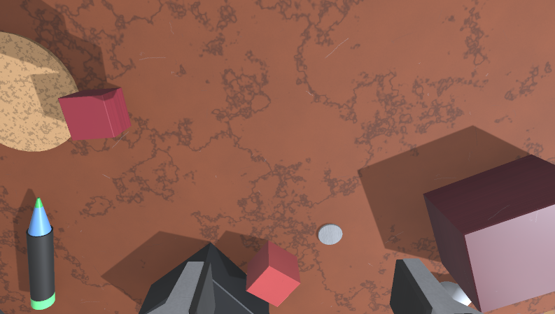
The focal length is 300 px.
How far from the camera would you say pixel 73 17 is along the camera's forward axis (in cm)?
19.8

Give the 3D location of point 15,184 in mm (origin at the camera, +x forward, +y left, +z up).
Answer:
(242, 216, -23)

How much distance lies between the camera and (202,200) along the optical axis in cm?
25.5

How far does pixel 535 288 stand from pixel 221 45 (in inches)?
11.56

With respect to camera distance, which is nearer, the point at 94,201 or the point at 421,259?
the point at 94,201

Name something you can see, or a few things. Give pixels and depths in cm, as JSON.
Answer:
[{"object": "coaster", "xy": [19, 91], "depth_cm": 21.1}, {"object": "box", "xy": [225, 289], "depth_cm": 24.7}, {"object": "marker", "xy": [40, 259], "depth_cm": 25.1}, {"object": "block", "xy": [272, 274], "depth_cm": 24.6}, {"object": "coin", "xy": [329, 233], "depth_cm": 27.1}]

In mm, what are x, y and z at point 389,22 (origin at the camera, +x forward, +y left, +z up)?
(208, -76, 92)

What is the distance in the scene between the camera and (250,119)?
23.0 centimetres

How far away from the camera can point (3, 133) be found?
0.221 metres

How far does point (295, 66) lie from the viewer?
0.710 ft

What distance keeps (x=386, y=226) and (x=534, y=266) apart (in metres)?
0.103

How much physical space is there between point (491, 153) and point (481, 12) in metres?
0.110

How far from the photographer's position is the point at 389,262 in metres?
0.289

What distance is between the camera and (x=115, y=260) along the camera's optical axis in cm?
27.5

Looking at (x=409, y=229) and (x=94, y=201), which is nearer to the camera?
(x=94, y=201)

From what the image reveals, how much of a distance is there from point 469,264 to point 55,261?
0.348 meters

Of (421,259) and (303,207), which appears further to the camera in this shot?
(421,259)

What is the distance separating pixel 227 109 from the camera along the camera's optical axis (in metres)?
0.226
